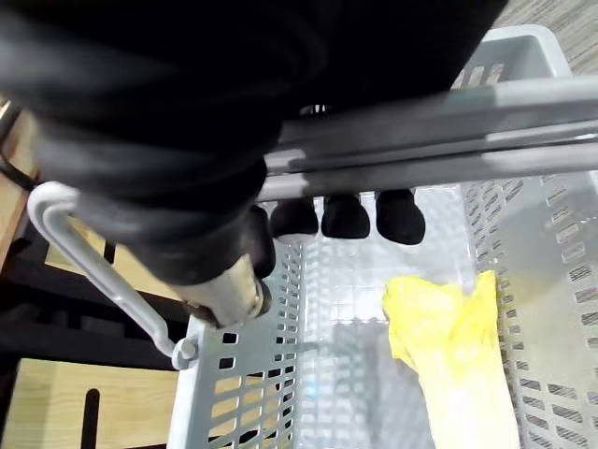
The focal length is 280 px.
**I need to know: is pixel (306, 267) over 20 inches from the camera?
(A) No
(B) Yes**
(A)

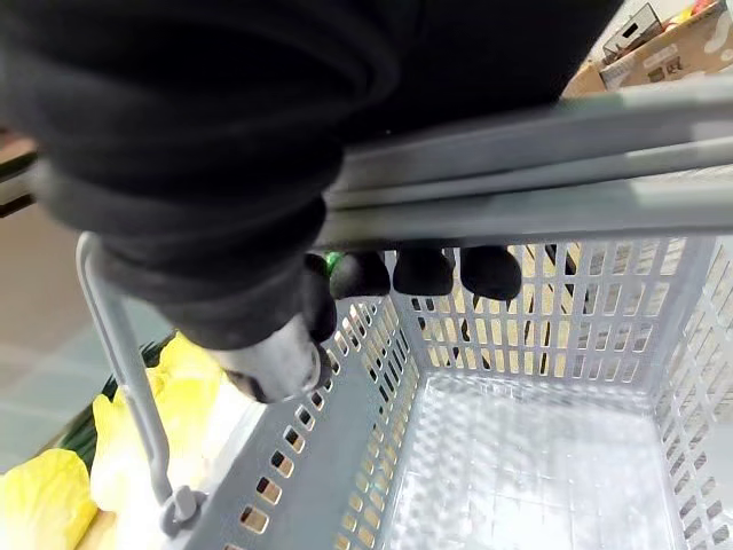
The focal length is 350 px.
**I need to know: is pixel (392, 299) over 20 inches from the camera?
(A) Yes
(B) No**
(B)

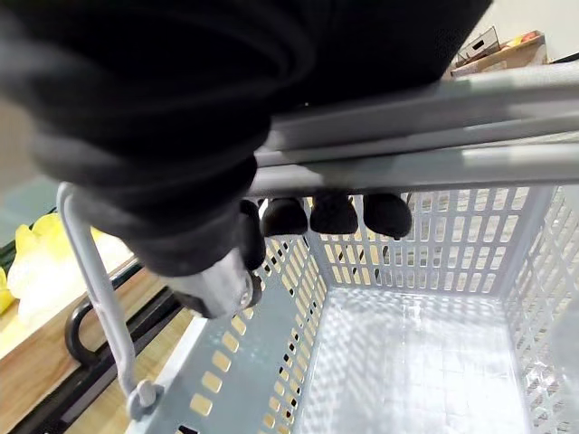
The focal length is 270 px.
**I need to know: is pixel (376, 212) over 3.3 inches from the camera?
(A) No
(B) Yes**
(B)

